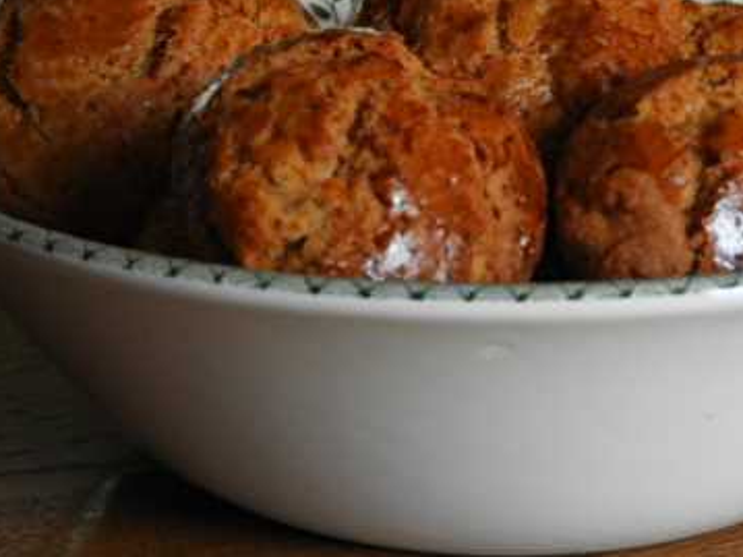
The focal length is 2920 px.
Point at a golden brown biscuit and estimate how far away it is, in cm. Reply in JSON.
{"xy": [359, 168], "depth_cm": 49.5}
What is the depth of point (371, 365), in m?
0.48
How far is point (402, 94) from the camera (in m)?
0.51
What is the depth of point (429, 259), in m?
0.49
